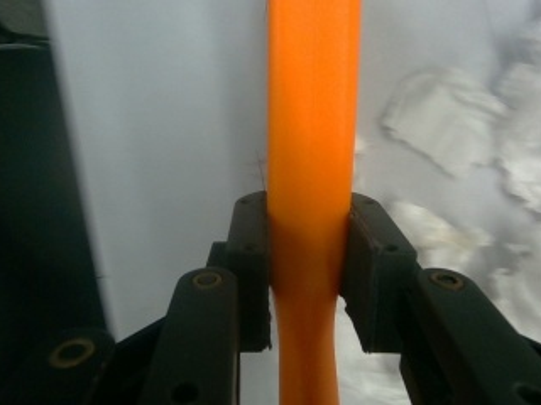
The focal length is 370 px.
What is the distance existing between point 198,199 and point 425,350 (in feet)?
0.402

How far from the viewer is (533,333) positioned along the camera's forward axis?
0.514 feet

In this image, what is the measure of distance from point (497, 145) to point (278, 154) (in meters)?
0.121

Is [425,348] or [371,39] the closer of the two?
[425,348]

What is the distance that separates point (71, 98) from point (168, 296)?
4.11 inches

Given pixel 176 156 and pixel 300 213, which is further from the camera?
pixel 176 156

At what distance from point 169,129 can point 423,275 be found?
0.134 m

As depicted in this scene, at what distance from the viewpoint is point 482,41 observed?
165 mm

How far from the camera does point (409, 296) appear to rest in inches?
2.87

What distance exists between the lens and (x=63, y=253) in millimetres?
174

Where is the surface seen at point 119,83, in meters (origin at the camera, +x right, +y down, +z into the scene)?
(-0.072, -0.056, 0.173)

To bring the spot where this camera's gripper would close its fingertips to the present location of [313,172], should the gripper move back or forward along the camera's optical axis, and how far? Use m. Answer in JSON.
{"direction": "back", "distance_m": 0.026}

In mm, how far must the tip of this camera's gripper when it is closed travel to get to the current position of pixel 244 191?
61

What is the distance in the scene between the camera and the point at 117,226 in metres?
0.171

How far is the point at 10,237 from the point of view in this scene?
0.176 m

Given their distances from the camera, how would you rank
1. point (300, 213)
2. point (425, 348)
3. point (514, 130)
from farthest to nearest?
point (514, 130)
point (300, 213)
point (425, 348)

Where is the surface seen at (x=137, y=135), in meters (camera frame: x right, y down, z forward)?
(-0.062, -0.031, 0.172)

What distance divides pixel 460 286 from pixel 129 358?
0.204ft

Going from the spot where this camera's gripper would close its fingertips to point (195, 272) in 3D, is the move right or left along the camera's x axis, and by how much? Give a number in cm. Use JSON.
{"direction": "left", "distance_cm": 2.4}

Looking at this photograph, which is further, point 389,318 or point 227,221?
point 227,221

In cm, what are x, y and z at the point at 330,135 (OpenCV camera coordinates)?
(1.4, -1.5, 8.5)

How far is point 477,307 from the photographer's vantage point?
0.063 m

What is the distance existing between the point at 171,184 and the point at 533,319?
17.0 centimetres

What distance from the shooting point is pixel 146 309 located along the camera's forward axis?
0.553 ft

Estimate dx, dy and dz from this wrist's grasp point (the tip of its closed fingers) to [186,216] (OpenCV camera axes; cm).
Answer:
(-4.8, 0.0, 5.7)

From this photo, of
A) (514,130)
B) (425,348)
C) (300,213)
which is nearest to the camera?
(425,348)

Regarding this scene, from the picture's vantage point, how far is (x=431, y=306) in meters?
0.064
